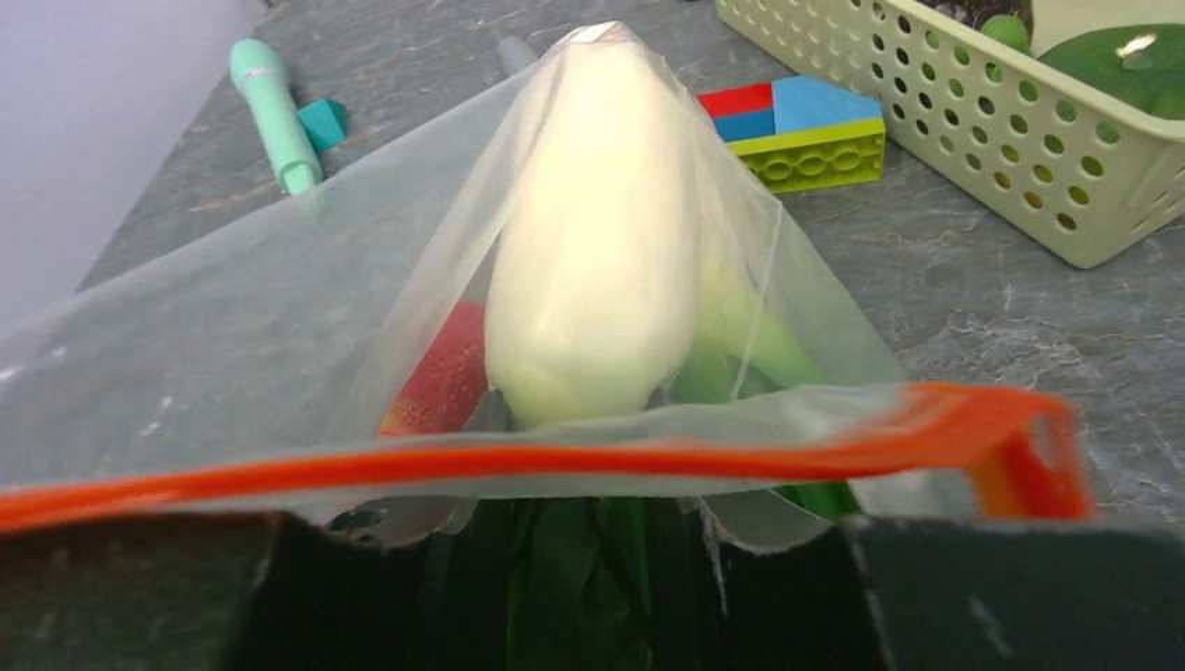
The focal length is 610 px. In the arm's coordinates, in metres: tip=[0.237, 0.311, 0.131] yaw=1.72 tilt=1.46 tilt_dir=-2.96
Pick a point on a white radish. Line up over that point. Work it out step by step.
White radish: at (594, 238)
Spot straight below the gripper: (583, 405)
Offset right in the picture ≈ 0.014 m
Offset up in the picture ≈ 0.021 m
Picture right, in the arm's axes = (cos(yaw), sin(yaw)) = (cos(1.72), sin(1.72)) = (-0.149, 0.989)
Picture up, in the arm's axes = (-sin(yaw), cos(yaw)) = (-0.989, -0.149)
Move = offset right × picture right + offset up × picture up = 0.014 × (-0.149, 0.989) + 0.021 × (-0.989, -0.149) = (-0.023, 0.011) m
Target = tip + move = (0.237, 0.311) + (-0.023, 0.011) = (0.214, 0.322) m
Length of the move = √((-0.023)² + 0.011²) = 0.025 m
Lined up before the move (within 0.02 m)? 0.025 ≥ 0.02, so no
